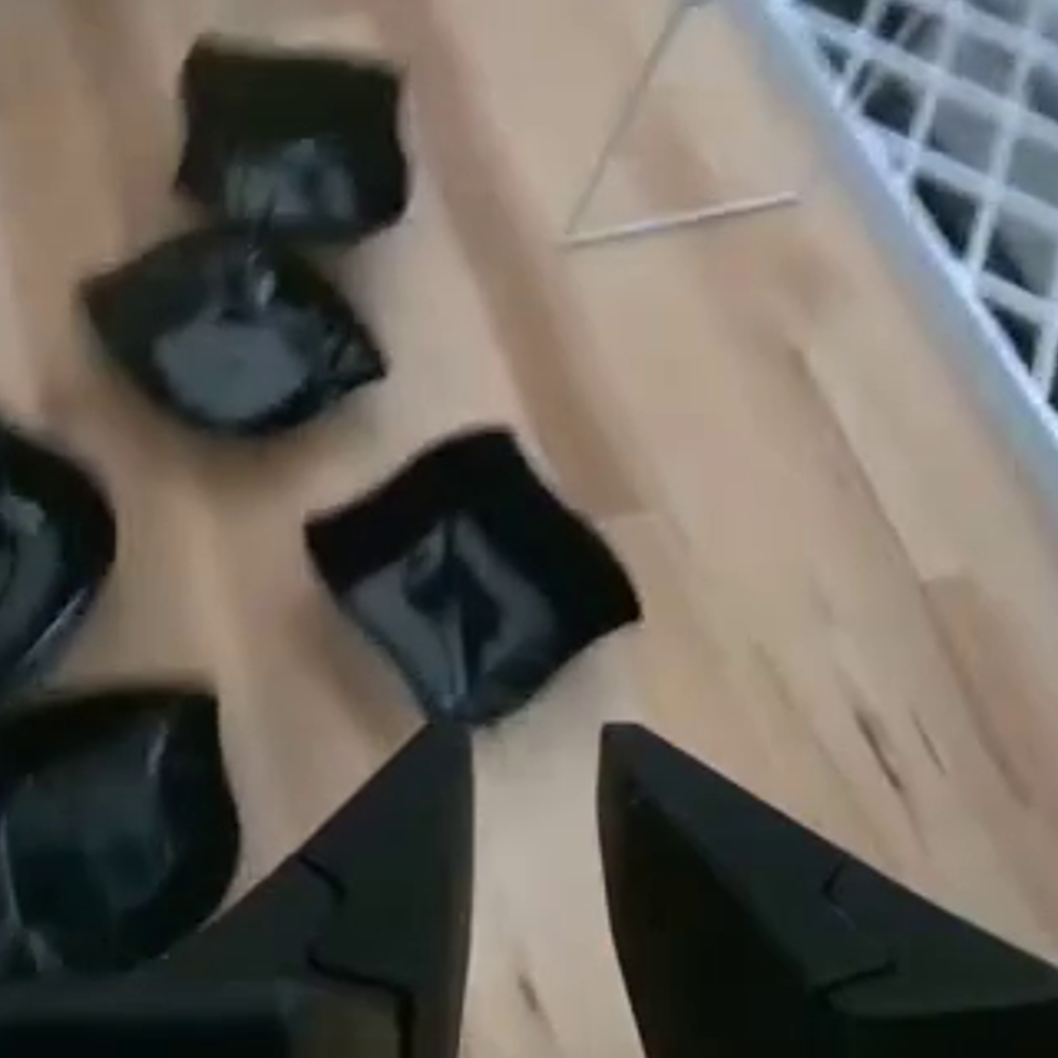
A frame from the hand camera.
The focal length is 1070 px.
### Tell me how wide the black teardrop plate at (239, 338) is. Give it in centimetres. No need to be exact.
~8 centimetres

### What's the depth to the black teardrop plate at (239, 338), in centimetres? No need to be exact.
~37 centimetres

